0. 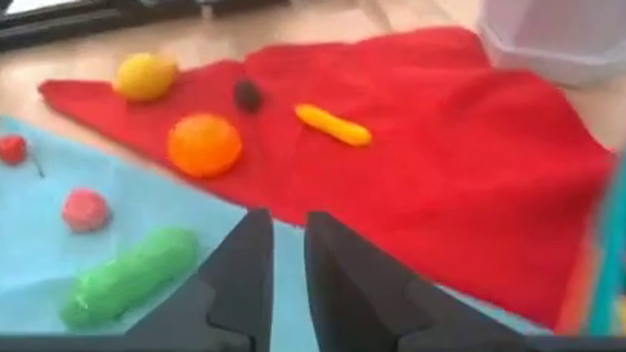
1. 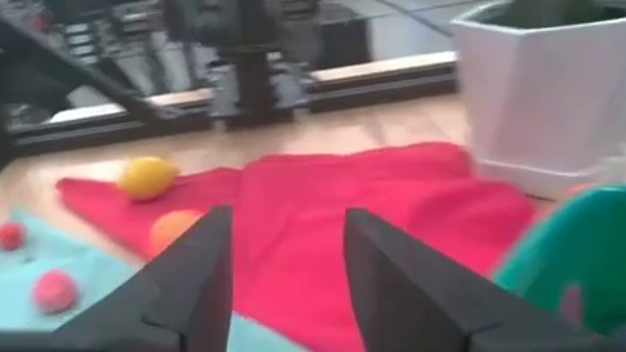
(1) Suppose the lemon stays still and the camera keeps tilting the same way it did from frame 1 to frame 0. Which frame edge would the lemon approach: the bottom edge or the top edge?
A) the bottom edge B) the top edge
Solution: B
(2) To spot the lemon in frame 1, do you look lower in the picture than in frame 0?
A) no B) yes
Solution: B
